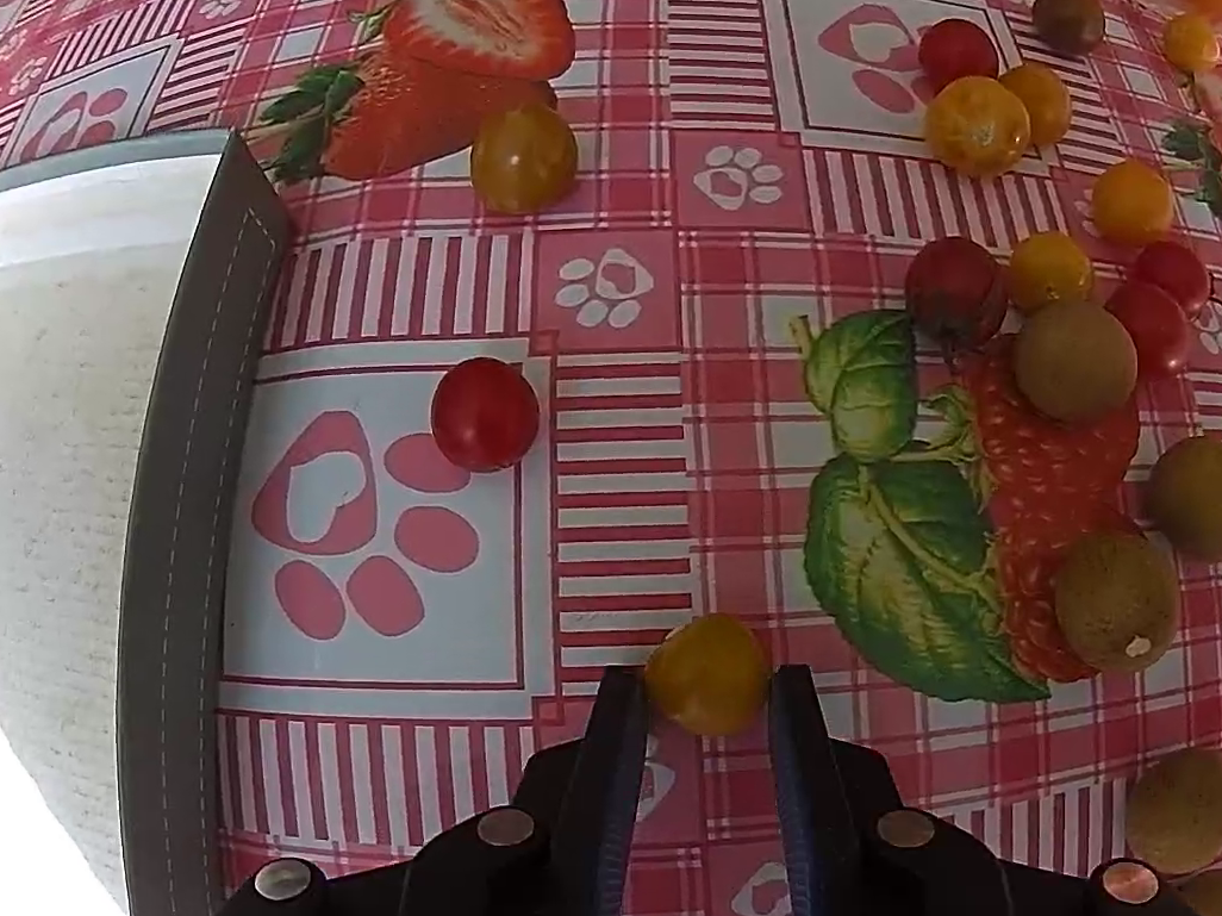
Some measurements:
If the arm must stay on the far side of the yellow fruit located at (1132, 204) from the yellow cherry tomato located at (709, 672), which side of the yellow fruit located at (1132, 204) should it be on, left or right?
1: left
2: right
2

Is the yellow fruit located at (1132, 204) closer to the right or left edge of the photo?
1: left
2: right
2

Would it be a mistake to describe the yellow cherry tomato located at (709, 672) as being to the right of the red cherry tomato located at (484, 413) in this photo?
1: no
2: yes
1

